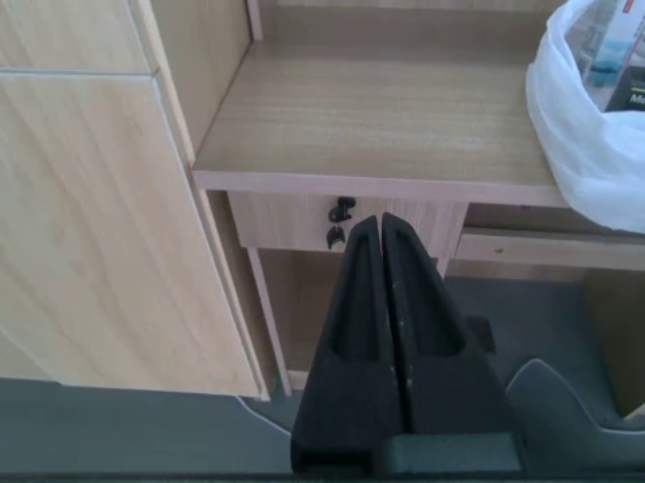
(1) Any bag in view? Format: JSON
Solution: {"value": true}
